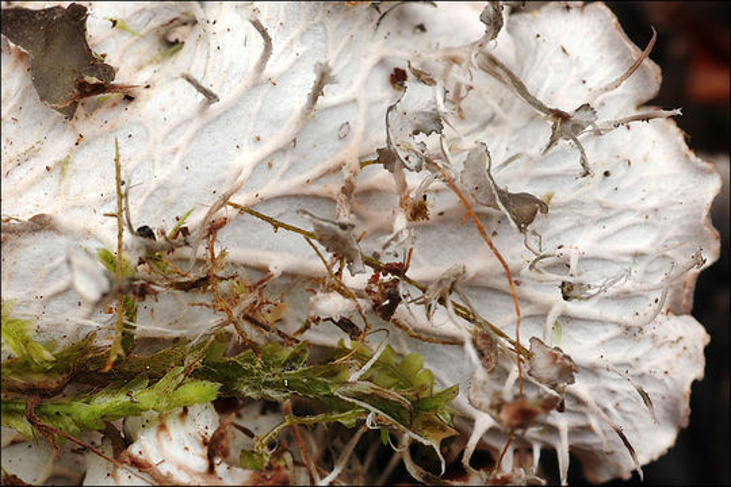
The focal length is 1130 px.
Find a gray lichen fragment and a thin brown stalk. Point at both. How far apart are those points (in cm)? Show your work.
Gray lichen fragment: at (409, 126), depth ~ 6.8 cm
Thin brown stalk: at (502, 264), depth ~ 6.9 cm
Offset in the image plane ~ 1.0 cm
Depth offset = 6.9 - 6.8 = 0.1 cm
Straight-line distance = sqrt(offset in the image plane**2 + depth offset**2) = sqrt(1.0**2 + 0.1**2) = 1.0 cm
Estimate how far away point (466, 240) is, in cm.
7.4
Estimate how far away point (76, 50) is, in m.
0.069
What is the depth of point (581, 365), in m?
0.075
